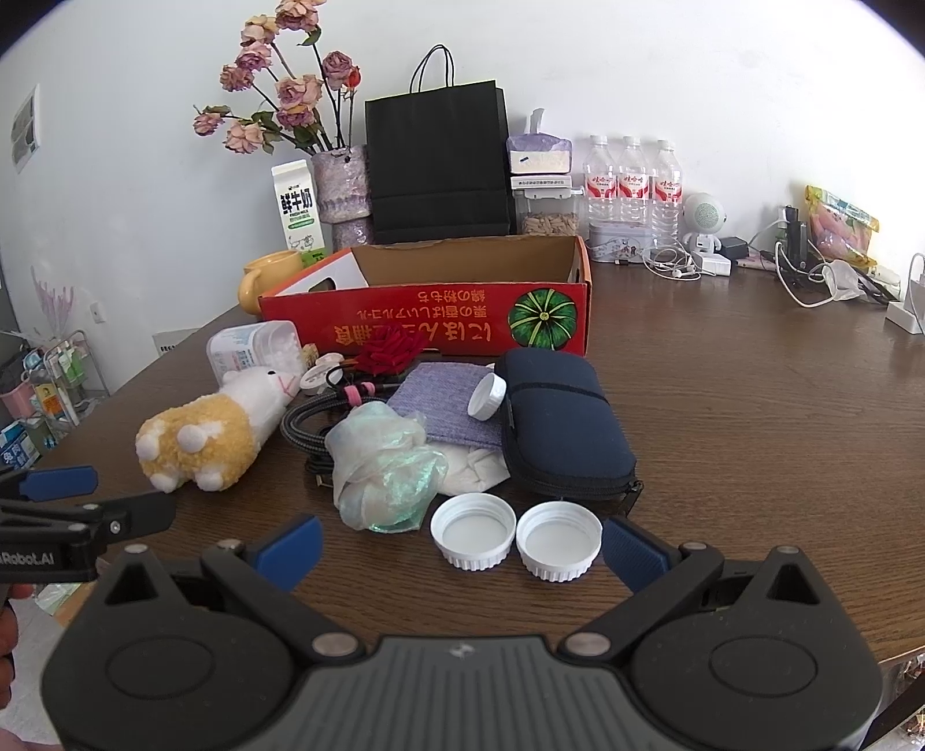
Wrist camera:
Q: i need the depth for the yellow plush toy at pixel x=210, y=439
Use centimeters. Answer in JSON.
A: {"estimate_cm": 23.4}
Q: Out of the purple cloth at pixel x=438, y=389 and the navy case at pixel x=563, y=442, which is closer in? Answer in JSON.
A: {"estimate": "navy case"}
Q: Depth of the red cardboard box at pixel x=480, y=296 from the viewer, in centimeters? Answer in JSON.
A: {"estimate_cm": 35.1}
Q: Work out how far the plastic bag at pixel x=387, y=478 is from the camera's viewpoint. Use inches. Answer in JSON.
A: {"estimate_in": 8.0}
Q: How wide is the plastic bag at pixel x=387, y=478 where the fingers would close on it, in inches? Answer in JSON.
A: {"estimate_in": 2.3}
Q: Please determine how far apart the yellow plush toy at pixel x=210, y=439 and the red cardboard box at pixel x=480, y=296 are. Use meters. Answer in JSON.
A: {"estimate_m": 0.237}
